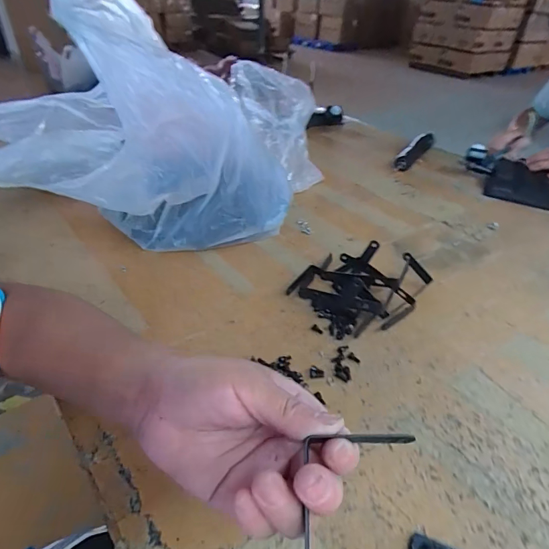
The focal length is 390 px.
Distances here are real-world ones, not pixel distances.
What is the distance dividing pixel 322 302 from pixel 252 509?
29.5cm

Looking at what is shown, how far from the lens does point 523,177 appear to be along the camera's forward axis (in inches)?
30.56

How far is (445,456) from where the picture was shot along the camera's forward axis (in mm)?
312

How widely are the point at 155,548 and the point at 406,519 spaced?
0.171m

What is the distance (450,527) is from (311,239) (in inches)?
15.04

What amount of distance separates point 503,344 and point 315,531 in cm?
29.0

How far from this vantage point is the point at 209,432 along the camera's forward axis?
19.6 cm

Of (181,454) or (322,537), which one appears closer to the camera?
(181,454)

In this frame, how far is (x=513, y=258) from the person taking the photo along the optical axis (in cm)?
56.8

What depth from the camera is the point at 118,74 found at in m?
0.323

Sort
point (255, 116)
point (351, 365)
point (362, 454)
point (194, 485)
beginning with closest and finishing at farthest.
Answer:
point (194, 485) < point (362, 454) < point (351, 365) < point (255, 116)

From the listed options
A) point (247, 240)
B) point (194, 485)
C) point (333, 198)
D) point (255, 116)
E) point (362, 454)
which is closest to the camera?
point (194, 485)

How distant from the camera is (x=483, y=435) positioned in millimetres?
328

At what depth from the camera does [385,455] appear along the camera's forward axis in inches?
12.19

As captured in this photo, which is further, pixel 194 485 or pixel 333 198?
pixel 333 198

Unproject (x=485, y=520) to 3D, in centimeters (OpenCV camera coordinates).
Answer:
(15.0, 17.5, 27.5)

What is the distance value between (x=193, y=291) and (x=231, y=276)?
0.051 m

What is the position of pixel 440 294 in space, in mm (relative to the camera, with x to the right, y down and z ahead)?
(203, 25, 473)

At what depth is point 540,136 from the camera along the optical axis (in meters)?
1.083

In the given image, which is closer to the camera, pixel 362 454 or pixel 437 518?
pixel 437 518

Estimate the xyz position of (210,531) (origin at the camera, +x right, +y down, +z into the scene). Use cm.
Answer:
(-4.3, 17.2, 25.8)

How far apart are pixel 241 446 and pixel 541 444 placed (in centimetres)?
27.9

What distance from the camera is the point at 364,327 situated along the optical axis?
424mm
